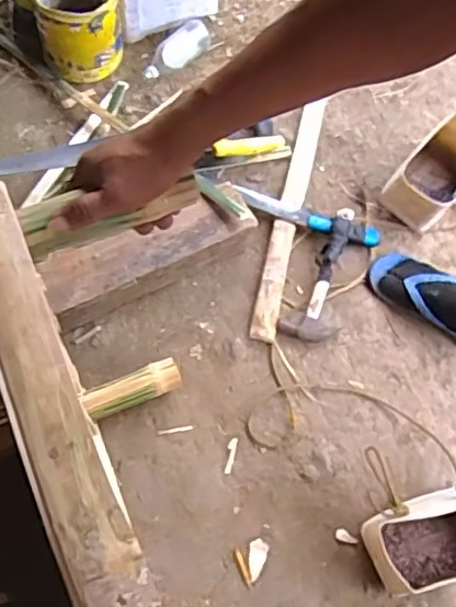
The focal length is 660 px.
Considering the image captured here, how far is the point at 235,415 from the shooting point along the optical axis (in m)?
1.099

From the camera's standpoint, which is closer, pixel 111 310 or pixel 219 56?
pixel 111 310

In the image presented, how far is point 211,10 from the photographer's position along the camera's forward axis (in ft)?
4.831

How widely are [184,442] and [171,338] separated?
177mm

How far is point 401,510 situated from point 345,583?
0.552 feet

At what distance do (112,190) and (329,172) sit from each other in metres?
0.877

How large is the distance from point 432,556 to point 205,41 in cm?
107.0

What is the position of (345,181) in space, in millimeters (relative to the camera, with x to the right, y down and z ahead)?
(227, -240, 1292)

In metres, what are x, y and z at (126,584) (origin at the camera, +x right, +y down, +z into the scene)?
(-0.062, 0.168, 0.402)

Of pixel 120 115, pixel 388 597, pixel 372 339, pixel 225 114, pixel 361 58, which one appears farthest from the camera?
pixel 120 115

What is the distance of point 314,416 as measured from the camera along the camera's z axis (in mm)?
1111

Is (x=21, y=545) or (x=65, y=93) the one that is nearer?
(x=21, y=545)

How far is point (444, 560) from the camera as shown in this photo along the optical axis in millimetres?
1065

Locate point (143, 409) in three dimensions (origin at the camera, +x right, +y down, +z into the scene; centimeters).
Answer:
(-14.2, 17.2, 108.8)

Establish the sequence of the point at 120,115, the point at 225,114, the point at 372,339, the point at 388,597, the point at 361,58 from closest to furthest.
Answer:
the point at 361,58 < the point at 225,114 < the point at 388,597 < the point at 372,339 < the point at 120,115

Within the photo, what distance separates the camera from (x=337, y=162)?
1320 millimetres

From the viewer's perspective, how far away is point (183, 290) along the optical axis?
117.0cm

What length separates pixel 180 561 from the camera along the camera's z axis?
3.343 feet

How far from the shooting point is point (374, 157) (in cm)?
133.8

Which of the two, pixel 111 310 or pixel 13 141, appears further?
pixel 13 141

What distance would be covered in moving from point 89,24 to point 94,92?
162 millimetres

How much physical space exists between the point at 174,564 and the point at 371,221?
2.299ft

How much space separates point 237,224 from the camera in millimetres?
1124
